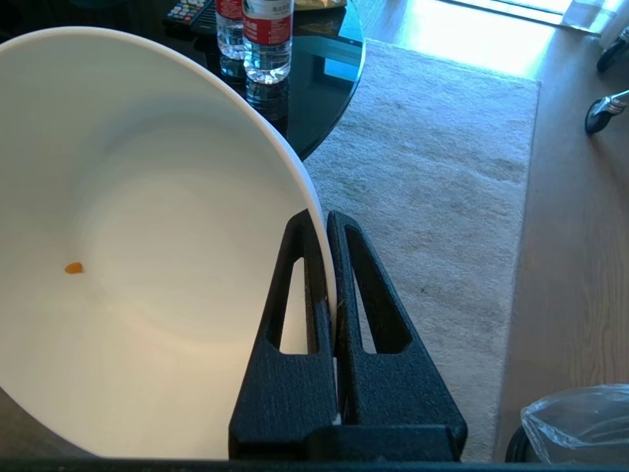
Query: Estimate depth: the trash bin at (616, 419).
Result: The range from the camera to the trash bin at (616, 419) is 50.7cm.
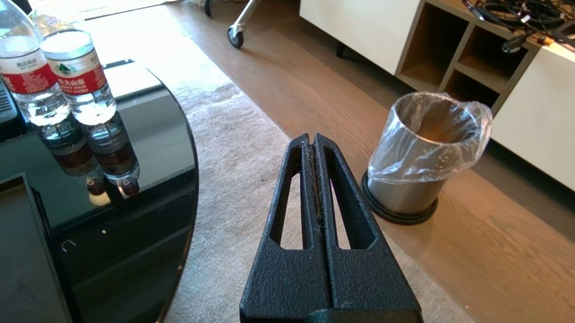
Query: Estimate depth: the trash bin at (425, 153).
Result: The range from the camera to the trash bin at (425, 153) is 76.2cm.
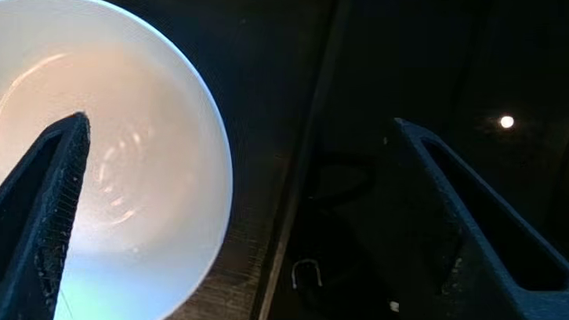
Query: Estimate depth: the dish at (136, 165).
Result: The range from the camera to the dish at (136, 165) is 20.6cm.
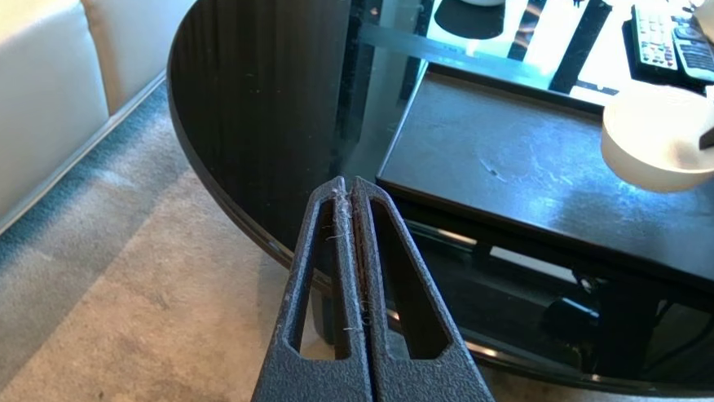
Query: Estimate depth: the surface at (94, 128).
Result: The range from the camera to the surface at (94, 128) is 99.7cm.
